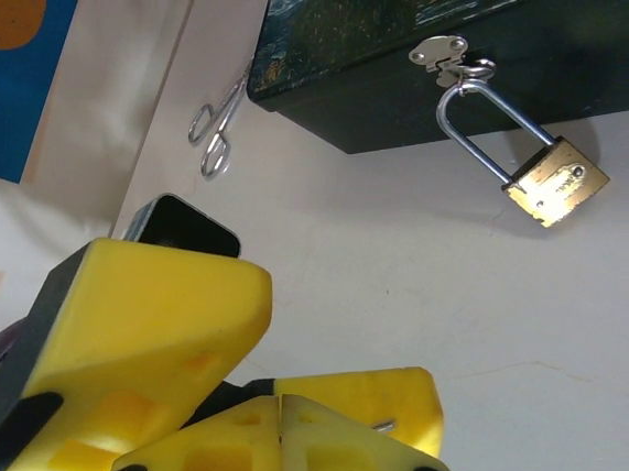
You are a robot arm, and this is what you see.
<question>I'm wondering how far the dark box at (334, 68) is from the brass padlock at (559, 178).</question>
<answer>Roughly 10.6 centimetres in a straight line.</answer>
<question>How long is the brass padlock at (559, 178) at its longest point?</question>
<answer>close to 7.1 centimetres</answer>
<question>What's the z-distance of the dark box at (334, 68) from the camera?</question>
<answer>The depth is 19.7 centimetres.</answer>
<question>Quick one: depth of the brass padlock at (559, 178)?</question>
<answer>It's 17.5 centimetres away.</answer>
